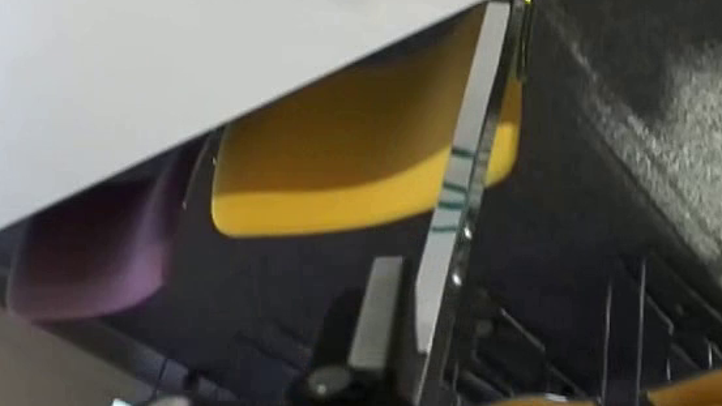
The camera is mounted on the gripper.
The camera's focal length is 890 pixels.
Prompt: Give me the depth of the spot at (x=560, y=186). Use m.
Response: 2.20m

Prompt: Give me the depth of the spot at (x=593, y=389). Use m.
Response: 3.08m

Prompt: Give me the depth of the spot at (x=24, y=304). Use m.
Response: 1.64m

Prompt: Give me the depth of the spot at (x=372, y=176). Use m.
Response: 1.08m

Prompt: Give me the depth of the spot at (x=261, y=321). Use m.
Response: 3.43m

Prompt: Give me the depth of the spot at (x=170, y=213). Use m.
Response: 1.43m

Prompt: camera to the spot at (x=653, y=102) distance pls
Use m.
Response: 1.87m

